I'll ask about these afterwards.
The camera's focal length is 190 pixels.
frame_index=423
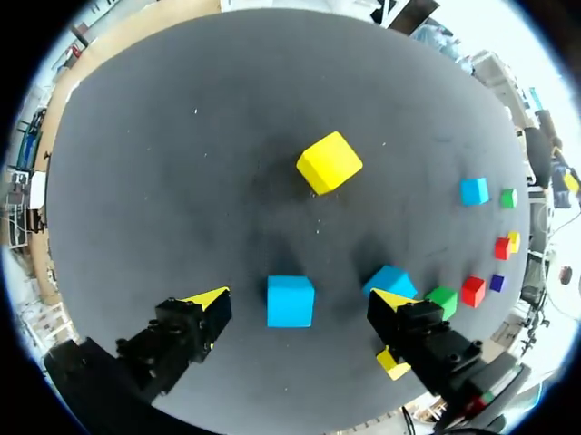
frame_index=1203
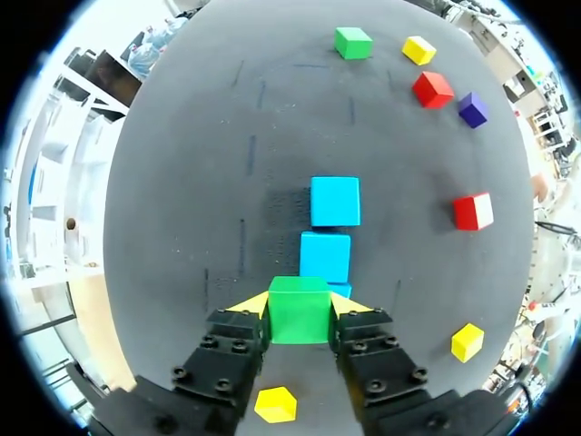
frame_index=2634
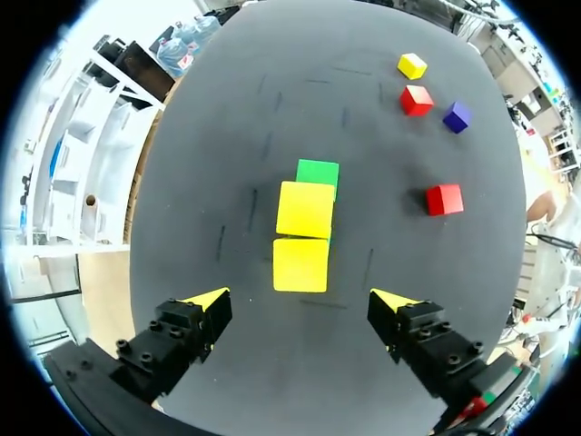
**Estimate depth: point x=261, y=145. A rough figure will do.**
Somewhere near 21 cm.

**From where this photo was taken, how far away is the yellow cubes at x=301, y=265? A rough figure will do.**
Close to 11 cm.

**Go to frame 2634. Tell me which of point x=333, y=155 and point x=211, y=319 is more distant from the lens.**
point x=333, y=155

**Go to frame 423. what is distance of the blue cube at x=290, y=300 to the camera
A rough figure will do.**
About 11 cm from the camera.

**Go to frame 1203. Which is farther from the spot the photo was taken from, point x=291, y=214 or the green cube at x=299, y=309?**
Point x=291, y=214 is the farther one.

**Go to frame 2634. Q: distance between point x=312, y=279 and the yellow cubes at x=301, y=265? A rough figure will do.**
roughly 1 cm

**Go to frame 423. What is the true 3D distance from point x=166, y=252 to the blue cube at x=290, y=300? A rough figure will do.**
That's roughly 10 cm.

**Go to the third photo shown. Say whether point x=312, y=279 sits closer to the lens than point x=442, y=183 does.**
Yep

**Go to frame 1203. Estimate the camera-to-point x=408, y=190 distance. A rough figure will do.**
The camera is 14 cm from point x=408, y=190.

